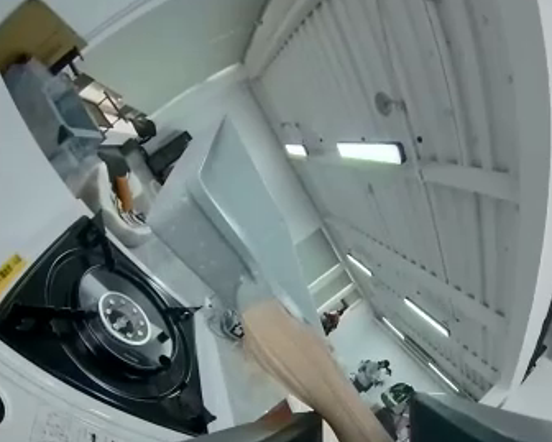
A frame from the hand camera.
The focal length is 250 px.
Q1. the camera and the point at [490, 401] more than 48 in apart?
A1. yes

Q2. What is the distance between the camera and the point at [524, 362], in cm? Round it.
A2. about 169 cm

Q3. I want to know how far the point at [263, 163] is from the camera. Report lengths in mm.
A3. about 6108 mm

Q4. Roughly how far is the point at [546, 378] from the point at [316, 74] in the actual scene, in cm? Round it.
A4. about 657 cm

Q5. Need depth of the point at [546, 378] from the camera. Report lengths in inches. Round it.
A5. about 82 in

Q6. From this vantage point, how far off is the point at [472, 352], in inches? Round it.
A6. about 118 in

